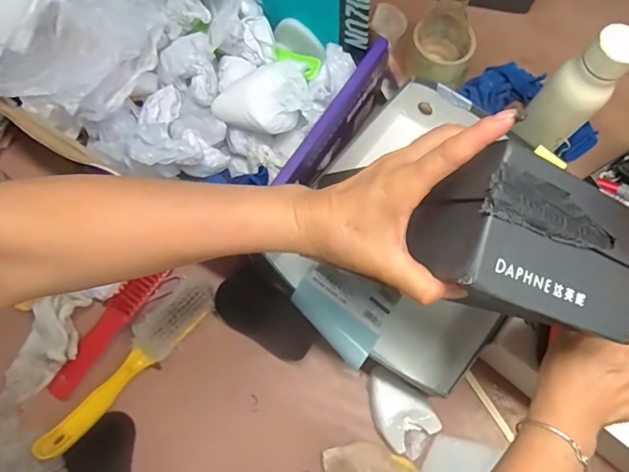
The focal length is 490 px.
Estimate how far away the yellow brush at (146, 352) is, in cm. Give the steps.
Edges: (207, 277), (32, 452)
Real span parallel to the image plane ≈ 27.9 cm
Span in pixels = √((207 - 32)² + (452 - 277)²) = 247 px
Distance from the camera = focal length × real span / span in pixels = 490 × 27.9 / 247 = 55.3 cm
